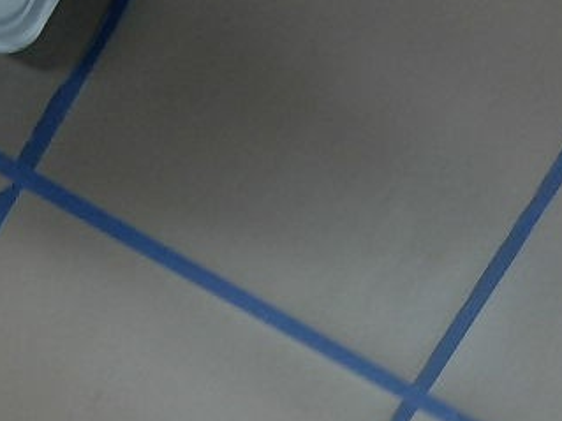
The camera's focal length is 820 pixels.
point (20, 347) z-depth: 394 mm
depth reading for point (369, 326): 416 mm
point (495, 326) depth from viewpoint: 425 mm
